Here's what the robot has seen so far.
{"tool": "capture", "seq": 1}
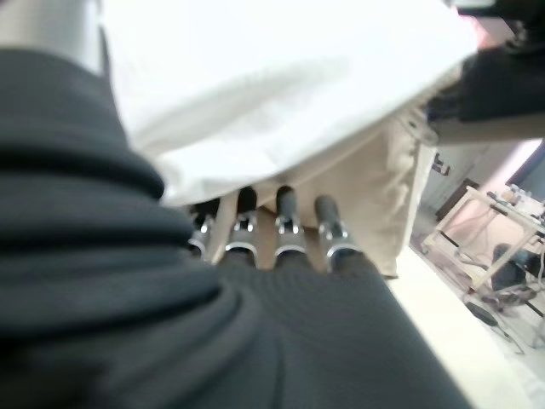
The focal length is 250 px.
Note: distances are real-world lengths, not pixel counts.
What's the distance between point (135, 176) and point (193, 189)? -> 44 millimetres.
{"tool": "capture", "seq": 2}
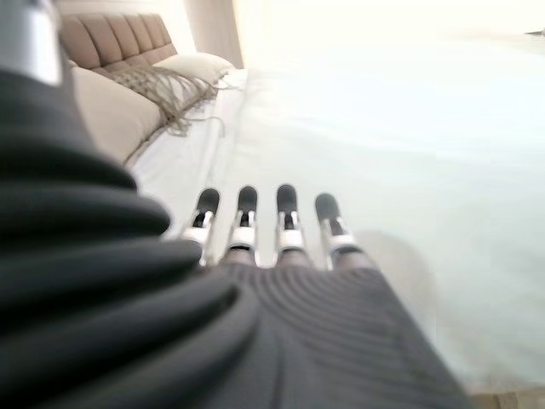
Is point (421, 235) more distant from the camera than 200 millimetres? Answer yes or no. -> Yes.
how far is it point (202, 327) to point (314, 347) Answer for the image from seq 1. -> 24 millimetres.
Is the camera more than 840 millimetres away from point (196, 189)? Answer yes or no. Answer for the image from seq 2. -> No.
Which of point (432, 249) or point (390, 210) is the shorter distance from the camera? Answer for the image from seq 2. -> Point (432, 249).
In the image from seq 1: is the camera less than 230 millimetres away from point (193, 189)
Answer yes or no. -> Yes.
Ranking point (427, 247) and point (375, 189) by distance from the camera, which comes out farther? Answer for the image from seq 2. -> Point (375, 189).
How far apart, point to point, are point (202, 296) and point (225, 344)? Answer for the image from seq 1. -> 13 millimetres.
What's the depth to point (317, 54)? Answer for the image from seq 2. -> 868 millimetres.
